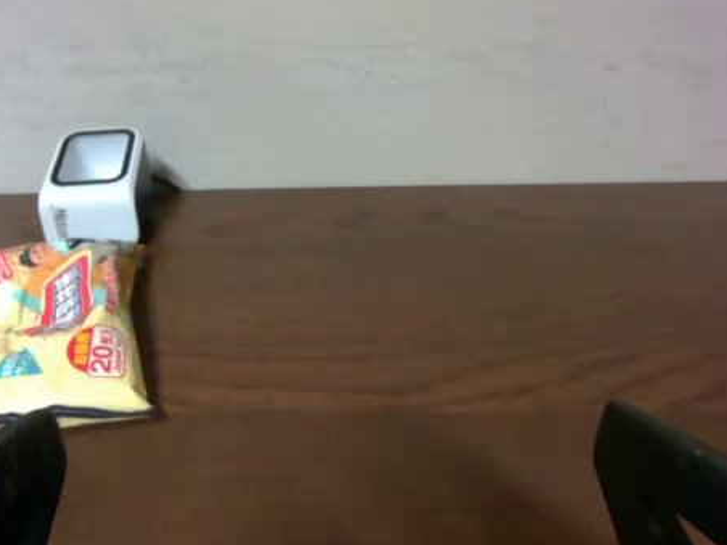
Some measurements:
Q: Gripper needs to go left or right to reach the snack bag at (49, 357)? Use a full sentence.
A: For alignment with the snack bag at (49, 357), the direction of travel is left.
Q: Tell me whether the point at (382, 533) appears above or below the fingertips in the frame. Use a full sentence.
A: In the frame, the point at (382, 533) is below the fingertips.
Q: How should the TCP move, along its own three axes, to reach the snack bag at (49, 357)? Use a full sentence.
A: The TCP reaches the snack bag at (49, 357) after a tool-frame translation of 15.8 cm to the left, 10.1 cm down and 17.8 cm forward.
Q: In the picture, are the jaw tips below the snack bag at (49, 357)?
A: Yes.
